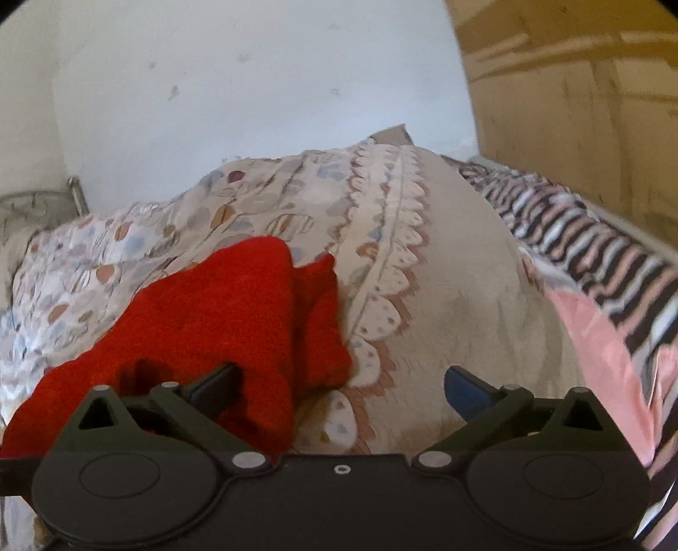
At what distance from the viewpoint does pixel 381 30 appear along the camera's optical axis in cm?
102.5

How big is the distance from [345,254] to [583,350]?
25.5 cm

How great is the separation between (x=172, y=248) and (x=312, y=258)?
0.319 m

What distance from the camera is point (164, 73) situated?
1.124m

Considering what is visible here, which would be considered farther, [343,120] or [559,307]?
[343,120]

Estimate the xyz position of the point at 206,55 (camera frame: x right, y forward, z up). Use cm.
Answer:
(-64.9, 109.2, 111.9)

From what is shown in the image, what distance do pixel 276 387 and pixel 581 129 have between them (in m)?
0.807

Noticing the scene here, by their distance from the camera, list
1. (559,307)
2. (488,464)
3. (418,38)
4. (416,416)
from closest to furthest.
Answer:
(488,464)
(416,416)
(559,307)
(418,38)

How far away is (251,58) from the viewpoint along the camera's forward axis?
43.80 inches

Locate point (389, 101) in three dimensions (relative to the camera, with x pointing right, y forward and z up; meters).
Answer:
(0.206, 1.196, 0.824)

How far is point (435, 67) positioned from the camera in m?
1.090

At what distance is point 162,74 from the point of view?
3.690ft

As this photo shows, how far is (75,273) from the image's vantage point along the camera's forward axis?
1.768 feet

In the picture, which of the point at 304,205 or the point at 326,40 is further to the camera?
the point at 326,40

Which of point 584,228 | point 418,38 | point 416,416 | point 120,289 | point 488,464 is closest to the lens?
point 488,464

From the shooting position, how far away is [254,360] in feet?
0.418

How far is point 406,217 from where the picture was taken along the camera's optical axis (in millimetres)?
393

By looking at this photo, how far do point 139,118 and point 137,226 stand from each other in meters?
1.181

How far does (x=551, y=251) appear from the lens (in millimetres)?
340

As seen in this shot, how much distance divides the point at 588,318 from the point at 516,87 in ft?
2.991

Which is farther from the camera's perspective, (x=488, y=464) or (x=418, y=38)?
(x=418, y=38)

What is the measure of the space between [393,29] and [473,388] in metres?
1.496

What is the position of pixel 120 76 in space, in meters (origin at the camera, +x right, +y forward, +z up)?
(-1.208, 1.100, 1.164)
